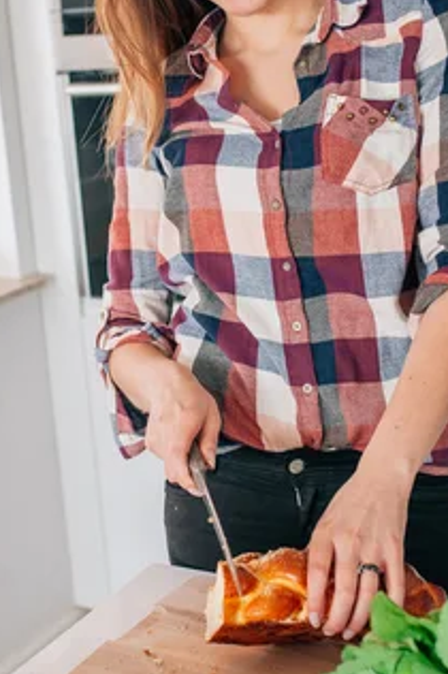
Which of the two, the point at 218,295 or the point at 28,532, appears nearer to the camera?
the point at 218,295

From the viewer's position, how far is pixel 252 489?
58.7 inches

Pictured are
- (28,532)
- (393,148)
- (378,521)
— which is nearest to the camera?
(378,521)

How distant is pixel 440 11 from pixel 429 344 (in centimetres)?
36

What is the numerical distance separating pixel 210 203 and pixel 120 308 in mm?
176

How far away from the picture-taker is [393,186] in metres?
1.37

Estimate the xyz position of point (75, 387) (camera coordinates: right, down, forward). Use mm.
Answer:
(-311, 105, 2637)

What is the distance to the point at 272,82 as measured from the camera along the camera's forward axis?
1463 mm

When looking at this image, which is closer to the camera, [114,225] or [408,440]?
[408,440]

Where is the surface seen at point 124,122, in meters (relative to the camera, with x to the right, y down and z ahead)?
(-0.12, -0.25, 1.50)

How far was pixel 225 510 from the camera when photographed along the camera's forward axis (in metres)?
1.52

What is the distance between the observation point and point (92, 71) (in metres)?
2.42

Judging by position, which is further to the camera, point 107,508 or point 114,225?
point 107,508

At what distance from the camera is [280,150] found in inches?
55.5

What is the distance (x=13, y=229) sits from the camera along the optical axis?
100 inches

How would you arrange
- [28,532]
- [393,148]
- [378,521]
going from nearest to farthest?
1. [378,521]
2. [393,148]
3. [28,532]

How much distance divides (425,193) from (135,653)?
1.83ft

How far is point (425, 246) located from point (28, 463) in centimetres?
149

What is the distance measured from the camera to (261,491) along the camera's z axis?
4.88 ft

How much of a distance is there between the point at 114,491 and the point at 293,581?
59.9 inches

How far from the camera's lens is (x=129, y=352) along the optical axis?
1447 mm

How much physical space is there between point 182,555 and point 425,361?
1.54 ft

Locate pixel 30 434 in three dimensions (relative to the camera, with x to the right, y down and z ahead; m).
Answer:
(-0.41, 0.20, 2.63)
